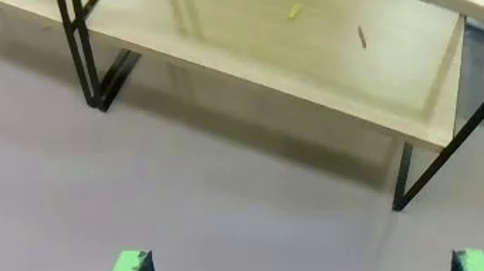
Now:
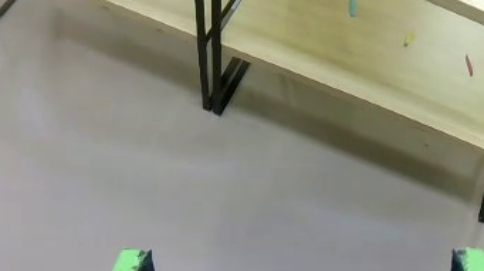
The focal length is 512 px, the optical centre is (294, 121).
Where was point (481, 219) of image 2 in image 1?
[395, 207]
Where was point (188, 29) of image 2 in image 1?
[57, 16]
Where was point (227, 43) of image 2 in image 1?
[95, 27]
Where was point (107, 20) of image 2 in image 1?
out of view
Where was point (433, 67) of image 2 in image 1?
[322, 41]
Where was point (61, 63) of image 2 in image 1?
out of view
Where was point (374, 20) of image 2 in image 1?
out of view
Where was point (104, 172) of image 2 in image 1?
out of view
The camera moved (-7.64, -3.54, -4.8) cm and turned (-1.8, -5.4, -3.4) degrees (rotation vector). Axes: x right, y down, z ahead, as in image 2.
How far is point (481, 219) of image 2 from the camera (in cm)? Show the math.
In image 1: (395, 207)
Lens distortion: too large to triangulate
Depth by eye ≈ 66.3 cm
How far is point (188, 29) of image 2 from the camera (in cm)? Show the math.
In image 1: (57, 16)
Lens distortion: too large to triangulate
Depth by eye ≈ 56.6 cm
